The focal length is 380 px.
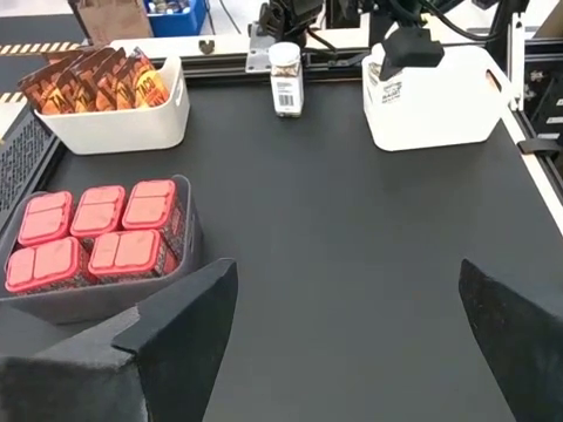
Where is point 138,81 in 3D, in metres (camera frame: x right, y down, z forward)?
(-0.206, -0.188, 0.570)

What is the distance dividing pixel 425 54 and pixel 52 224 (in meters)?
0.449

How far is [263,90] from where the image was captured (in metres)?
0.688

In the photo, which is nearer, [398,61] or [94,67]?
[398,61]

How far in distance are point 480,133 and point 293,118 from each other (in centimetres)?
29.1

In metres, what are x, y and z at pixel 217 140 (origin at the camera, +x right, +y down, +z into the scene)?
(-0.100, -0.113, 0.617)

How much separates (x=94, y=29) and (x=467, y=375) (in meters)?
2.565

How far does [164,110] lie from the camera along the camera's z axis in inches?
22.01

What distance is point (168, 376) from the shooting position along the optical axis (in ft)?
0.235

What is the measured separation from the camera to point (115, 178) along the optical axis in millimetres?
582

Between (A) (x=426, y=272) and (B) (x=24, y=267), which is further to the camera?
(A) (x=426, y=272)

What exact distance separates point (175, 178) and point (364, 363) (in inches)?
11.53

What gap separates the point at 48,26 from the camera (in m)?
2.928

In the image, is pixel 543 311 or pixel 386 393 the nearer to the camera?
pixel 543 311

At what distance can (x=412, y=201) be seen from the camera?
502 mm

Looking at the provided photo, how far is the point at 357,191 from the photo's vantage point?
1.713 feet

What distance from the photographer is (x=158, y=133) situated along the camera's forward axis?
580 mm

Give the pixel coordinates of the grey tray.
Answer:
(174,264)
